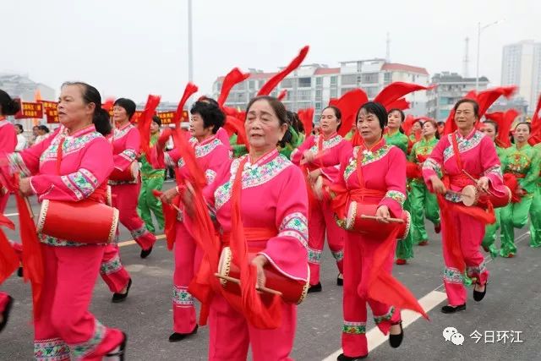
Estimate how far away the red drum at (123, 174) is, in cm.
557.0
